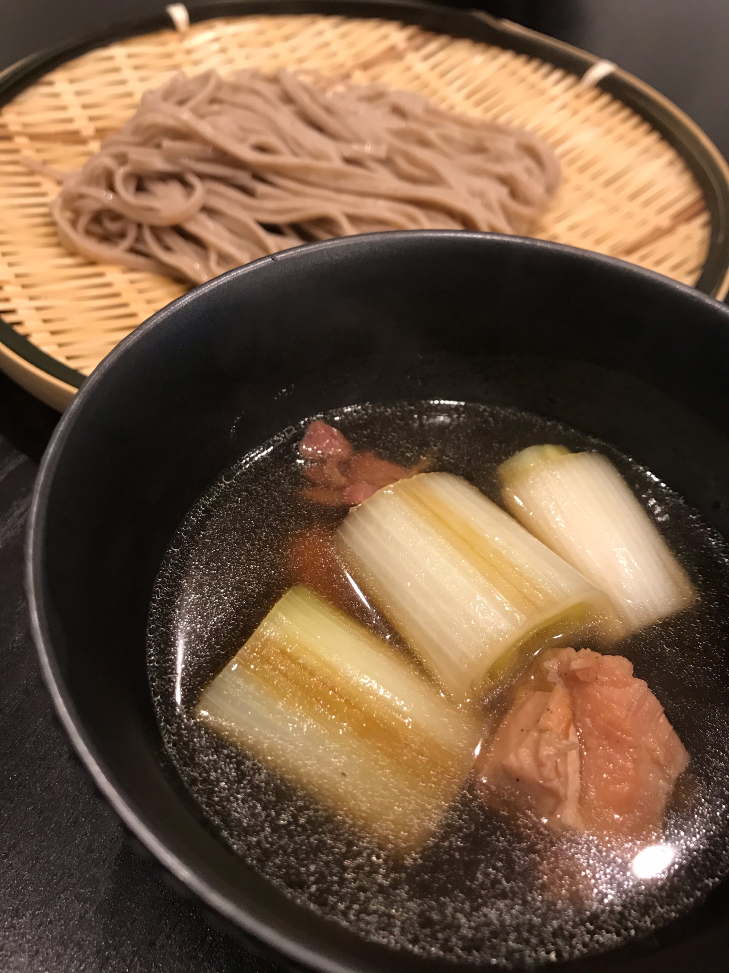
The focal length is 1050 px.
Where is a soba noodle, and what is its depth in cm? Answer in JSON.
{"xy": [288, 171], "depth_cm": 31.3}
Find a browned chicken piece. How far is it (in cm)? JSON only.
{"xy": [584, 748], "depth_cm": 17.0}
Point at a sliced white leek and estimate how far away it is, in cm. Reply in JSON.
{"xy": [343, 720], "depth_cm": 17.3}
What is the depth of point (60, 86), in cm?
32.2
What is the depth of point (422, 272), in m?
0.20
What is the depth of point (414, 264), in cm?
19.5
